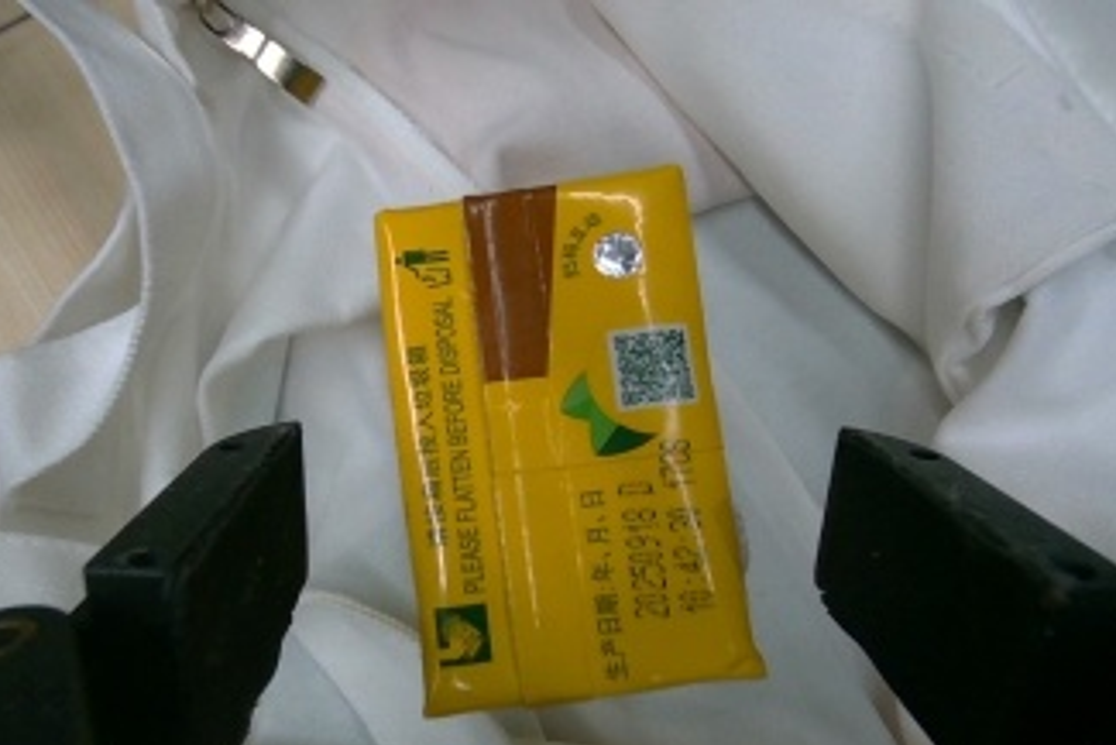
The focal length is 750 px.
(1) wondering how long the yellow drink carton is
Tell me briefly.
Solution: Around 6.2 cm long.
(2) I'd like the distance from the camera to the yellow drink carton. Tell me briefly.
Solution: That's 9.0 cm.
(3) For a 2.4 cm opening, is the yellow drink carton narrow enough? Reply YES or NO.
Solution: NO.
